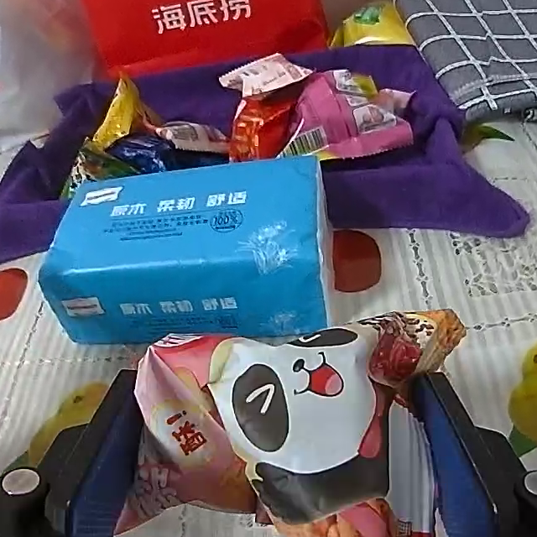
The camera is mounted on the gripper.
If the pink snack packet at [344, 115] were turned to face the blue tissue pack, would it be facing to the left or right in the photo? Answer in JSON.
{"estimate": "left"}
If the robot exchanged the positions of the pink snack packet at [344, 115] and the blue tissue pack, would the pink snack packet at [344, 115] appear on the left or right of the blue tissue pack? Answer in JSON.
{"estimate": "left"}
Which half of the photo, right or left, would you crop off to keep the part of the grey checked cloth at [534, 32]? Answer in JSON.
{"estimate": "left"}
